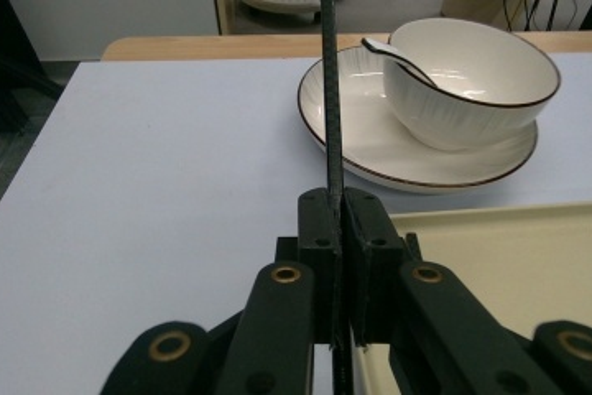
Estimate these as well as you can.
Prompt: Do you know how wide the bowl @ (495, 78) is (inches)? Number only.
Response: 3.9

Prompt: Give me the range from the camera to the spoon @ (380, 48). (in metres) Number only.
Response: 0.207

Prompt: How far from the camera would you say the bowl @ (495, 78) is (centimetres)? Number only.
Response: 27.4

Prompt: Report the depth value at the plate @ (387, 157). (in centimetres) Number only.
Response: 26.7

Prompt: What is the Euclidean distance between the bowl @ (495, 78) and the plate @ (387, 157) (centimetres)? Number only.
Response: 10.6

